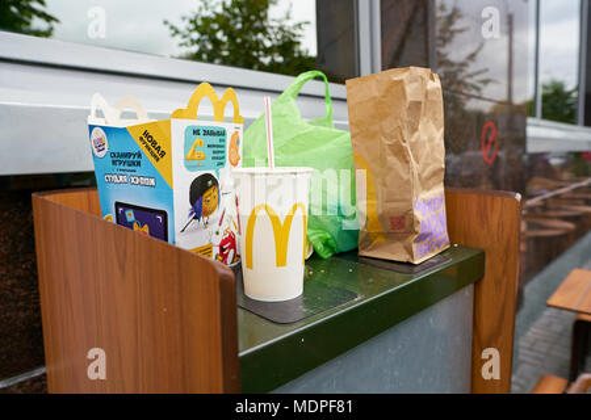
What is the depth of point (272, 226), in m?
0.609
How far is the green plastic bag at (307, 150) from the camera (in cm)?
86.6
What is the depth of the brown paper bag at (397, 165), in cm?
80.8
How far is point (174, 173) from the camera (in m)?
0.649
